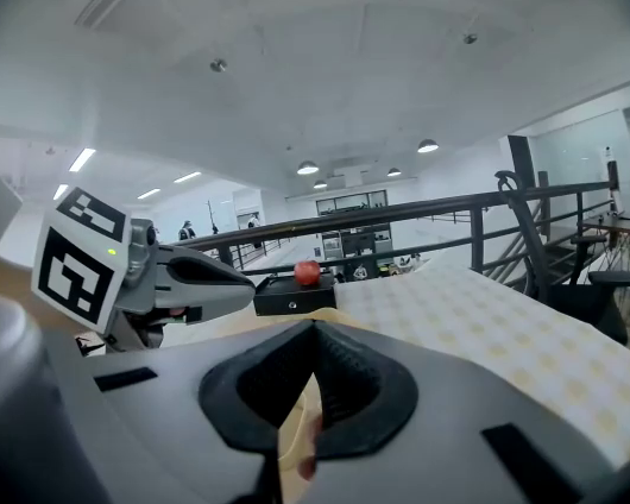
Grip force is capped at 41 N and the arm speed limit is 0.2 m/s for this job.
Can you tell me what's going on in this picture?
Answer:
A wide-angle view past a gripper shows a table with a checked cloth, a dark box with a round red object on top, and a second gripper with black-and-white markers, in a bright room with railings.
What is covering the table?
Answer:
A white and yellow checked cloth
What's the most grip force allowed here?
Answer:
The grip force is capped at 41 N.
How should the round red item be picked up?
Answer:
Close the gripper gently around its sides so it isn't squashed or knocked off.
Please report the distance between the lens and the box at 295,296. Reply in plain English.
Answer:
It's about 0.50 m away.
